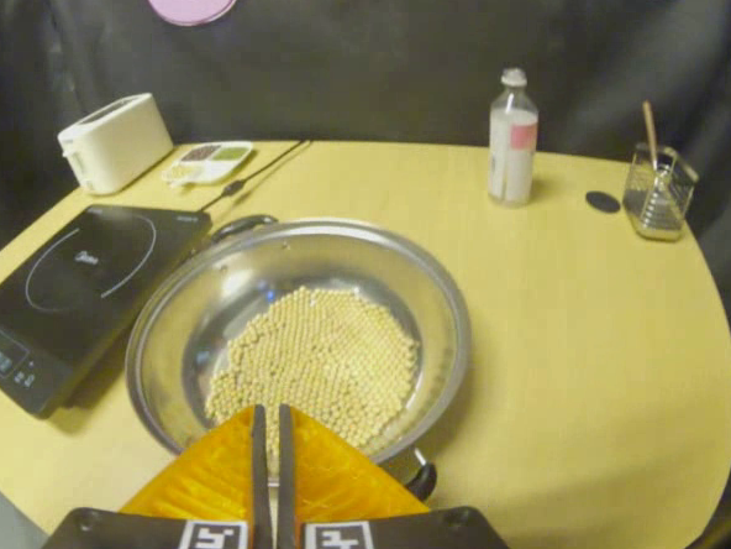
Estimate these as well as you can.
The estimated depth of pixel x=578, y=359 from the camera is 330 mm.
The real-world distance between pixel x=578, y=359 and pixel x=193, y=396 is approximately 345 mm.
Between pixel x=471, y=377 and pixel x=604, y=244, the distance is 289 mm.
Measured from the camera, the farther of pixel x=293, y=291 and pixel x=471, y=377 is pixel x=293, y=291.
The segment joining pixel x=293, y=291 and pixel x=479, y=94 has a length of 466 mm.
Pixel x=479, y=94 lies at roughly 558 mm from the camera.
